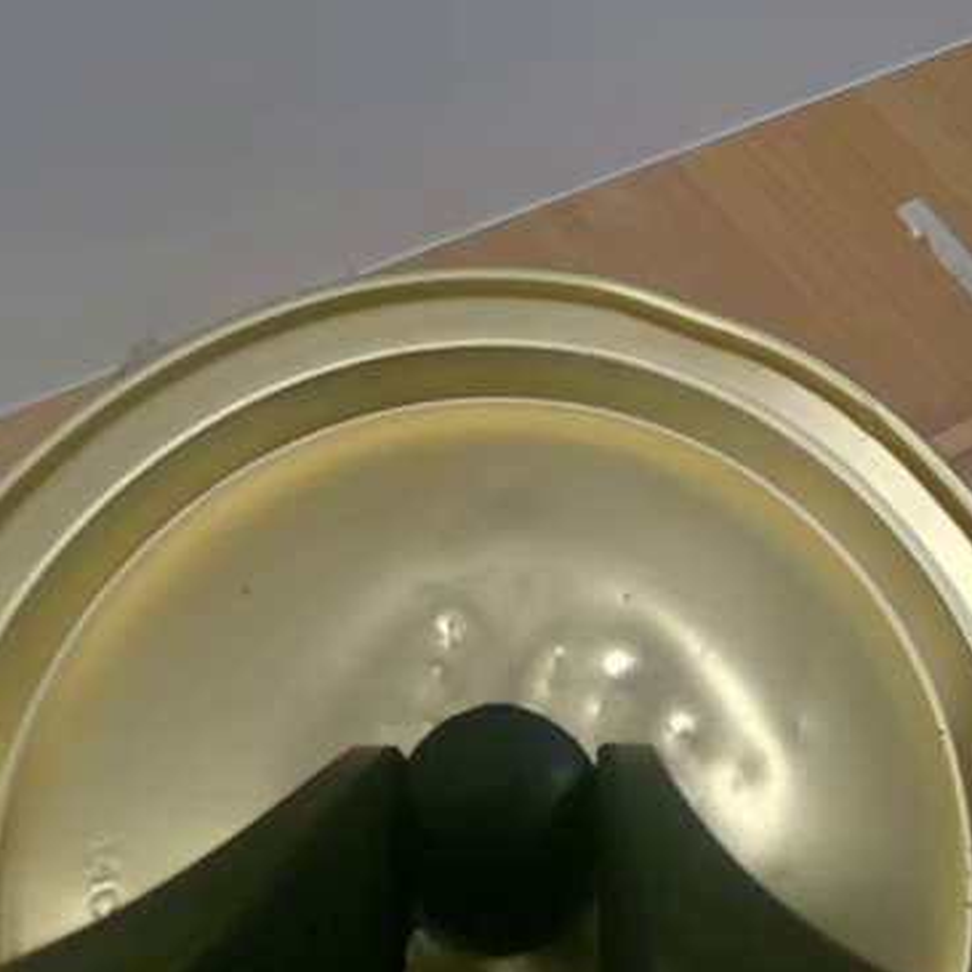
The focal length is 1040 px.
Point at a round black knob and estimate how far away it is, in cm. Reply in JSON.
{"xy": [501, 834], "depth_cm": 11.0}
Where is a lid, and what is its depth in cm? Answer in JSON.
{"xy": [390, 504], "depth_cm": 14.8}
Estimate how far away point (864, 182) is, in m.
0.375
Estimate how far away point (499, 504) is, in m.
0.149
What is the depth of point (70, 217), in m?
0.266
